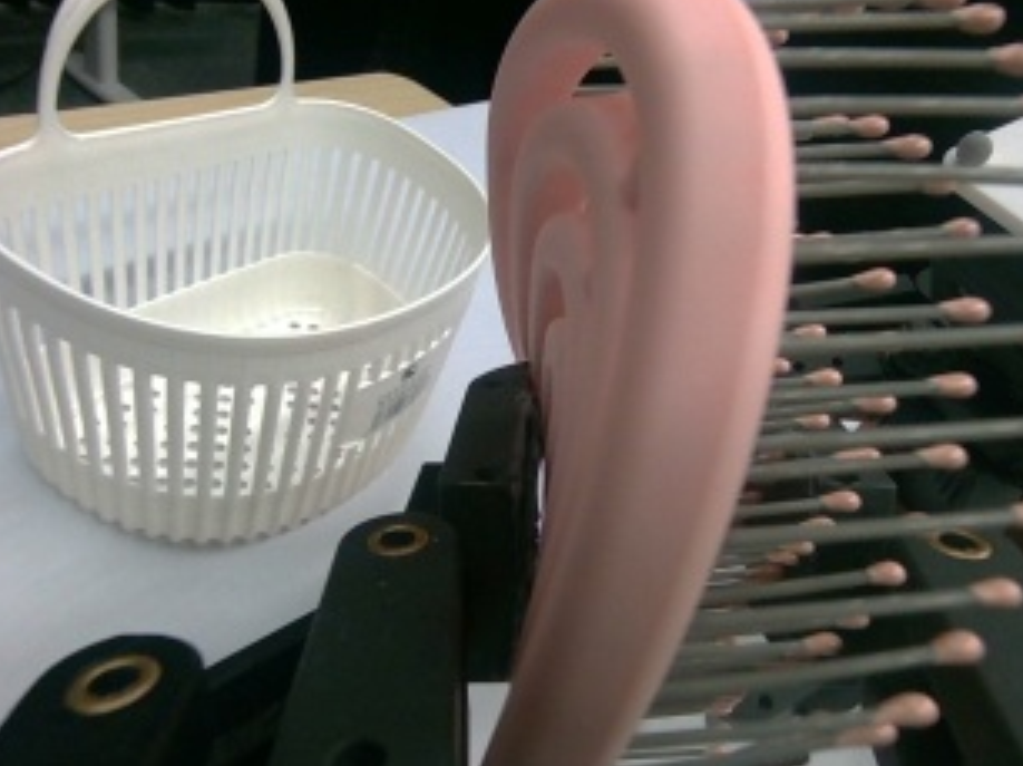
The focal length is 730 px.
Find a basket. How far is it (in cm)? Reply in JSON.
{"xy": [232, 255], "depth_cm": 29.5}
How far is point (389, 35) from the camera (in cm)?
143.3
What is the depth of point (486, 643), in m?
0.077
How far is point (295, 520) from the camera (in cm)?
25.6
